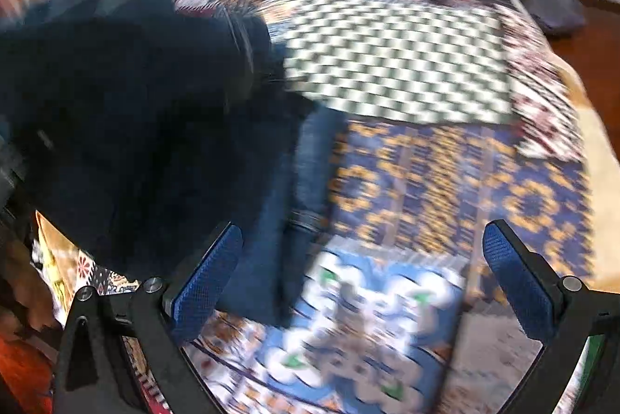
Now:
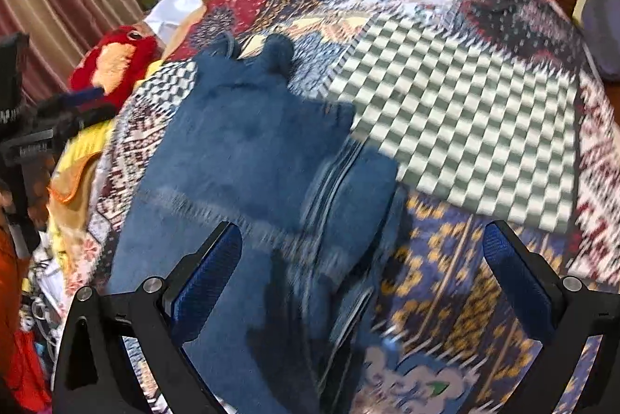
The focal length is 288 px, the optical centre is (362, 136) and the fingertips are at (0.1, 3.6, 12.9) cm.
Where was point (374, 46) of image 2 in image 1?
[307, 18]
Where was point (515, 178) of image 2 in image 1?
[448, 90]
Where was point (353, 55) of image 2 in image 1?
[290, 28]
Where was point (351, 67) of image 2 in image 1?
[289, 36]
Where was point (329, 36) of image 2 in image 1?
[268, 20]
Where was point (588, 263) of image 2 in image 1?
[539, 144]
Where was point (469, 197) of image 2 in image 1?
[407, 112]
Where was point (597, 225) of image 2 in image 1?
[538, 112]
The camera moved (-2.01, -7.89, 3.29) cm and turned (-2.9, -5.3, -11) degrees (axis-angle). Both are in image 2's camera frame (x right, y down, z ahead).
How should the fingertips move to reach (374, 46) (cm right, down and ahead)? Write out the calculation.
Same point in image 1: (307, 18)
Lens distortion: too large to triangulate
Depth ≈ 31.3 cm
Right of the camera ≈ 1.4 cm
Down from the camera ≈ -10.2 cm
From the fingertips = (right, down, depth) − fingertips = (1.4, -10.2, 31.3) − (0.1, 3.6, 12.9) = (1.3, -13.8, 18.4) cm
Would closing now pinch that exact spot? no
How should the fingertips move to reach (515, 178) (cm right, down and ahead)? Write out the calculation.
Same point in image 1: (448, 90)
Lens distortion: too large to triangulate
Depth ≈ 23.4 cm
Right of the camera ≈ 14.0 cm
Down from the camera ≈ 3.8 cm
From the fingertips = (right, down, depth) − fingertips = (14.0, 3.8, 23.4) − (0.1, 3.6, 12.9) = (13.9, 0.2, 10.5) cm
Would closing now pinch that exact spot? no
